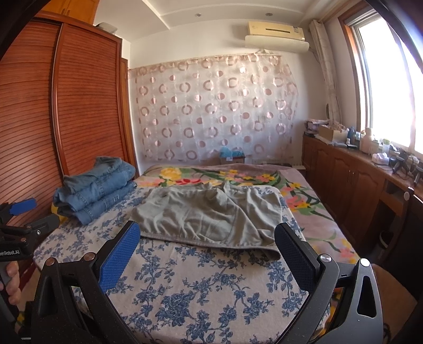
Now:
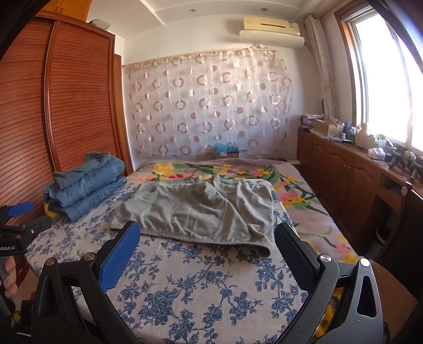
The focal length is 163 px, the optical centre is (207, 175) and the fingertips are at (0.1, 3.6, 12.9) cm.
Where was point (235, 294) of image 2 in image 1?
[248, 295]
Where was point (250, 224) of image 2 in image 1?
[261, 230]
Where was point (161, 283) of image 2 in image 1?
[177, 286]
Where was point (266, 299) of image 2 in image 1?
[277, 300]
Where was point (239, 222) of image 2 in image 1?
[250, 228]
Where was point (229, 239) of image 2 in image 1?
[242, 244]
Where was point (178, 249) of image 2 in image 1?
[192, 253]
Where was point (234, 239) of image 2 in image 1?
[246, 244]
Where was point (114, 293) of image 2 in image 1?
[129, 296]
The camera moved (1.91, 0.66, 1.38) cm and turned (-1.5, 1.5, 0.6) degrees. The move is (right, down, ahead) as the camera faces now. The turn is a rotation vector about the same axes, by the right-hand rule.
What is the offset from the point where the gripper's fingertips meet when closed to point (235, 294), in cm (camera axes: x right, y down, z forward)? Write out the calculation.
Match in image 1: (248, 295)
Lens distortion: too large to triangulate
Depth ≈ 18.5 cm
Right of the camera ≈ 4.1 cm
Down from the camera ≈ 17.0 cm
From the fingertips = (right, down, depth) − fingertips = (4.1, 17.0, 18.5) − (0.1, 3.6, 12.9) = (4.0, 13.4, 5.6) cm
Is that point where the fingertips would close? no
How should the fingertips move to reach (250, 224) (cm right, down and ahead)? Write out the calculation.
Match in image 1: (261, 230)
Lens distortion: small
Without the rotation = (261, 230) rotated by (1.5, -1.5, -0.6) degrees = (256, 224)
Parallax in x = 256 − 250 = 6 px, too small to triangulate
Depth ≈ 30.1 cm
Right of the camera ≈ 8.5 cm
Down from the camera ≈ 9.6 cm
From the fingertips = (right, down, depth) − fingertips = (8.5, 9.6, 30.1) − (0.1, 3.6, 12.9) = (8.4, 6.0, 17.2) cm
Is that point where the fingertips would close? no
